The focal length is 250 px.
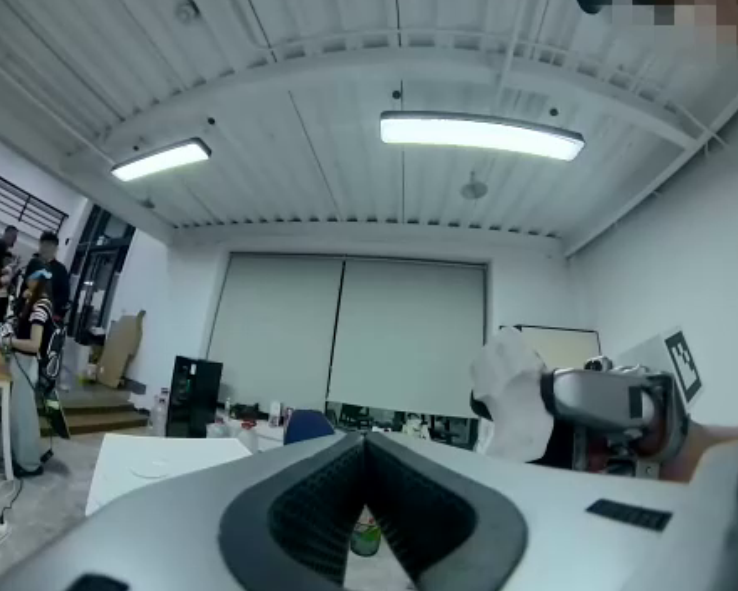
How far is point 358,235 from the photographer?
3.081 meters

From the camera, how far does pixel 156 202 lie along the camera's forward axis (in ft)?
9.012

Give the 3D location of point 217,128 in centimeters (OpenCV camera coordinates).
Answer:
(-123.7, -140.1, 170.7)

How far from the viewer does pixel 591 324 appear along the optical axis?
235.5 centimetres

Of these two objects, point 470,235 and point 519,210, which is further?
point 470,235

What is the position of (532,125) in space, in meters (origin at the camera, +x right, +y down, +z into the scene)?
(0.910, -0.958, 1.141)

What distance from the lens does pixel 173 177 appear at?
7.477ft

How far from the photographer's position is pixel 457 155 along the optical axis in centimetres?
188.8

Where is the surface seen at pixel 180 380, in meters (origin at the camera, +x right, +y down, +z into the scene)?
(-2.083, 0.919, 2.313)

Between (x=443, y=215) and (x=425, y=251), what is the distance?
462mm

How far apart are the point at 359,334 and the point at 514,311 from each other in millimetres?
1836

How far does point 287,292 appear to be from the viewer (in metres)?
3.291

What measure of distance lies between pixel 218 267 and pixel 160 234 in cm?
128.6

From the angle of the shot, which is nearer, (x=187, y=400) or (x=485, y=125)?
(x=485, y=125)

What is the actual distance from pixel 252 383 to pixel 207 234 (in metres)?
2.328

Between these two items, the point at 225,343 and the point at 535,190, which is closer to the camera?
the point at 535,190

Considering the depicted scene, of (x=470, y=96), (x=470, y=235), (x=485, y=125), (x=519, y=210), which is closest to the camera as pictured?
(x=485, y=125)

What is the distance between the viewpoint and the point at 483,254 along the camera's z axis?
2907mm

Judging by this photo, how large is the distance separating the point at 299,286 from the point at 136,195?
2.588 m

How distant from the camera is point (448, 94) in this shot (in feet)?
4.525

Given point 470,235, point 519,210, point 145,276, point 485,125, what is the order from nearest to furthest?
point 485,125 → point 519,210 → point 470,235 → point 145,276

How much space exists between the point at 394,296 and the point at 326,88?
2.284 metres

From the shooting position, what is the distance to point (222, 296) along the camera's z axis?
3383 mm
